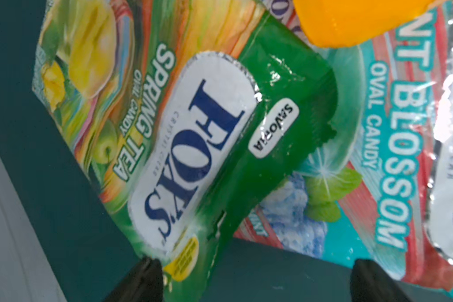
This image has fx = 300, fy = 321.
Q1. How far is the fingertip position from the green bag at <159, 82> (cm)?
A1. 8

